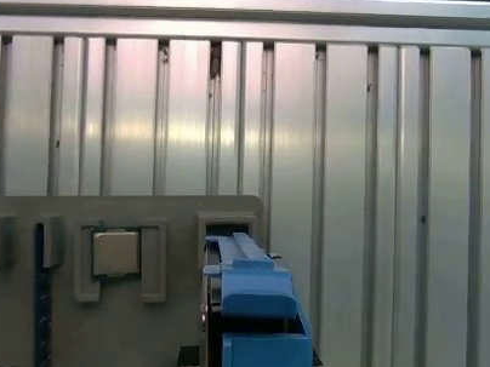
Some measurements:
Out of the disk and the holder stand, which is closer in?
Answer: Closer: the disk
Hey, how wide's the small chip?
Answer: About 32mm.
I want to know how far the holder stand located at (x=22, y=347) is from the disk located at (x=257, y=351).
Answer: The distance is about 293mm.
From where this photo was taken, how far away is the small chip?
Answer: That's 343mm.
